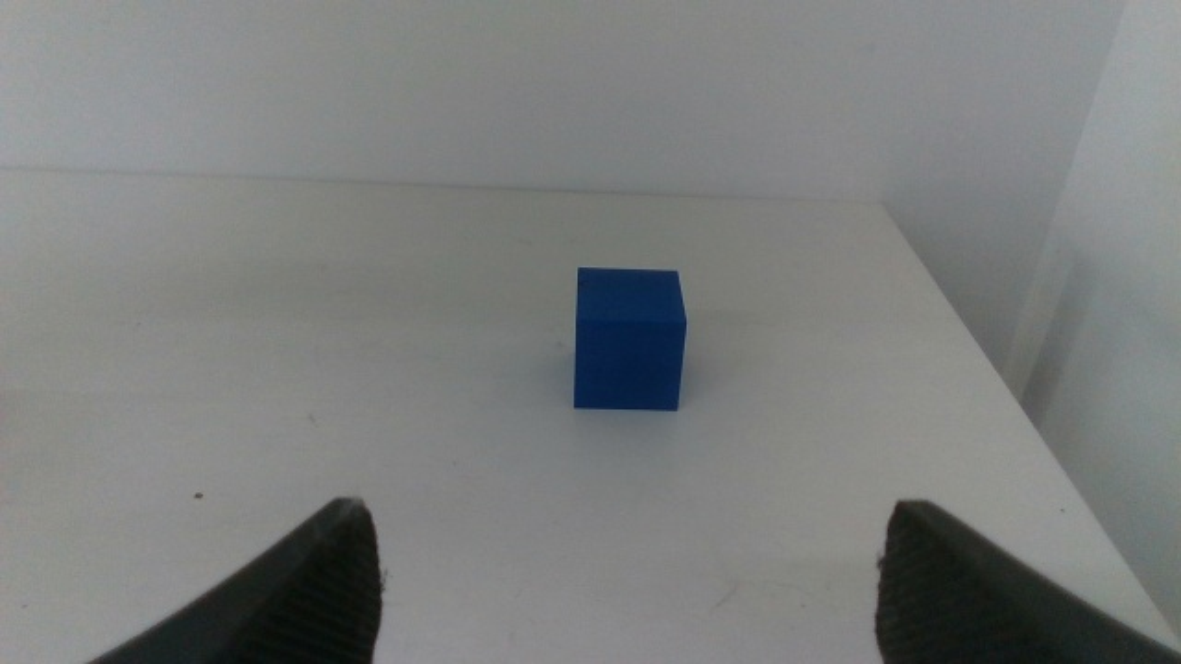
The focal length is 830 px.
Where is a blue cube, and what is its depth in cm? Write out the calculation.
Position in the image: (630, 321)
Edges: (628, 409), (632, 271)
Apparent size = √((632 - 628)² + (409 - 271)²) = 138 px
Actual size ≈ 6.8 cm
Depth = focal length · actual size / apparent size = 830 · 6.8 / 138 = 40.9 cm
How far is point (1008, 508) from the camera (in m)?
0.350
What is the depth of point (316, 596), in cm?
9.4
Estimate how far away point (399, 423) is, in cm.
38.9
